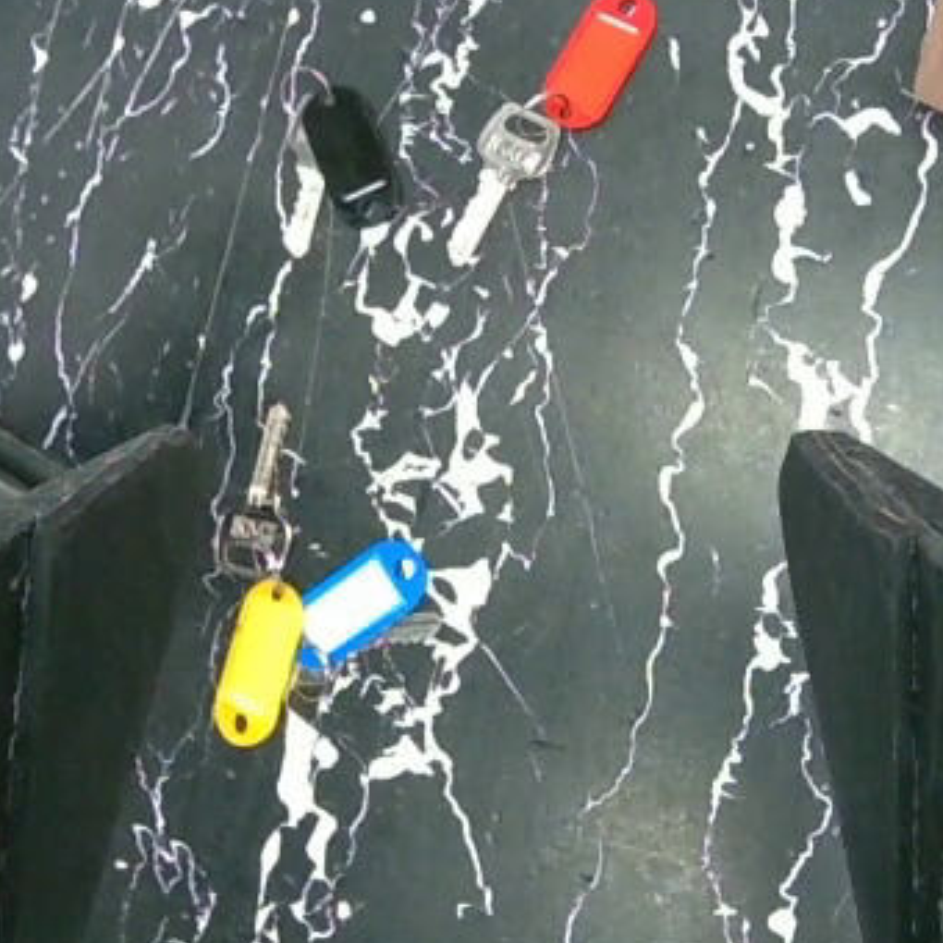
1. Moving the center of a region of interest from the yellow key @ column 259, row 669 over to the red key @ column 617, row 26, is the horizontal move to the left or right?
Right.
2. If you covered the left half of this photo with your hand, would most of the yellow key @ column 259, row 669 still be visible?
No.
